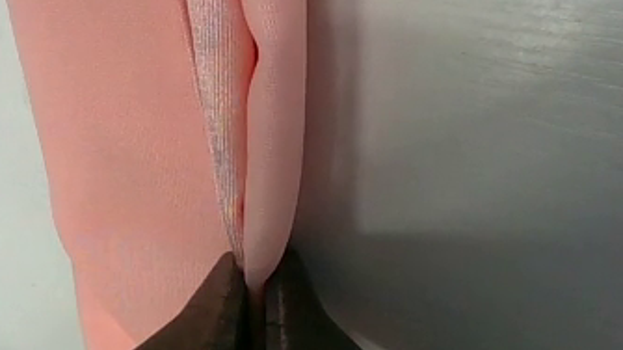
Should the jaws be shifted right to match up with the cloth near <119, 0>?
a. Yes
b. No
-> b
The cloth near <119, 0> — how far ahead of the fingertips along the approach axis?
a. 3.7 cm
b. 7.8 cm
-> a
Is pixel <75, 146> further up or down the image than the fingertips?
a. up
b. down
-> a
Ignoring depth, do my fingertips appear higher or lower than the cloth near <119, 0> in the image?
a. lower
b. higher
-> a
